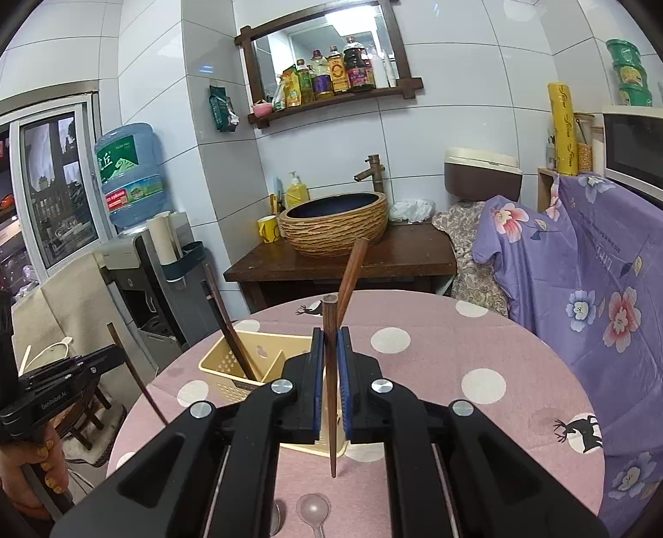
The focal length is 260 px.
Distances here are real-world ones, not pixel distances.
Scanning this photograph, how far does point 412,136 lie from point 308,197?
54.0cm

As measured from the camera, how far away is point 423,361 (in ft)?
1.28

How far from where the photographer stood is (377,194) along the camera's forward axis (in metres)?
0.94

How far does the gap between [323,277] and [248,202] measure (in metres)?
0.54

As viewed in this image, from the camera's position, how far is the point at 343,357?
9.8 cm

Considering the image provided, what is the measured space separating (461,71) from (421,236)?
74.1 centimetres

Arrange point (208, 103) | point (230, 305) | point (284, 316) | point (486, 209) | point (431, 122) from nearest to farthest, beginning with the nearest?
1. point (284, 316)
2. point (486, 209)
3. point (208, 103)
4. point (431, 122)
5. point (230, 305)

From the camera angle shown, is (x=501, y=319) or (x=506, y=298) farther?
(x=506, y=298)

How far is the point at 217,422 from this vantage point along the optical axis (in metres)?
0.06

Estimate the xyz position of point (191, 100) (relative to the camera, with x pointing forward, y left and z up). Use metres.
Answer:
(0.708, 0.508, 0.614)

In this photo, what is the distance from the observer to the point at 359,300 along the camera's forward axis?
1.941 feet

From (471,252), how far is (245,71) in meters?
1.26

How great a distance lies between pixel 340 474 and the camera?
24.3 centimetres

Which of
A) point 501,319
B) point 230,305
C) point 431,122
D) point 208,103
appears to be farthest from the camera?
point 230,305

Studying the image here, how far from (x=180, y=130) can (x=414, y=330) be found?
1003 millimetres

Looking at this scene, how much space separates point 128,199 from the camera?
70.3 centimetres

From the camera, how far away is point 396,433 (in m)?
0.06

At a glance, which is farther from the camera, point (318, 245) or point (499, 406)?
point (318, 245)

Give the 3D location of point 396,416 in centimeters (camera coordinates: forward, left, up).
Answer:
(6.4, -1.8, -4.2)

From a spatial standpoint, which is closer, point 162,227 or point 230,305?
point 162,227

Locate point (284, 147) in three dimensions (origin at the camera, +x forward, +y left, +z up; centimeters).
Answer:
(110.9, 21.7, 56.2)

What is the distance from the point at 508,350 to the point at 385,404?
1.335 ft

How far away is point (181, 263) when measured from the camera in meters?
0.80
